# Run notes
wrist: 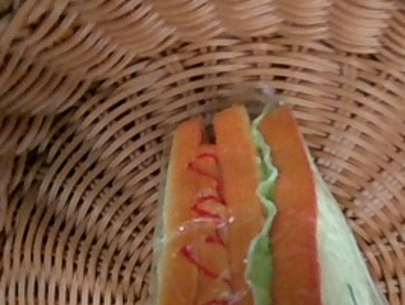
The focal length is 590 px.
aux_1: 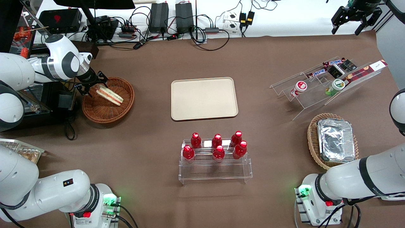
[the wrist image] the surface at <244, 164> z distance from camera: 182 millimetres
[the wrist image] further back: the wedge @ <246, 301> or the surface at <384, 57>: The surface at <384, 57>
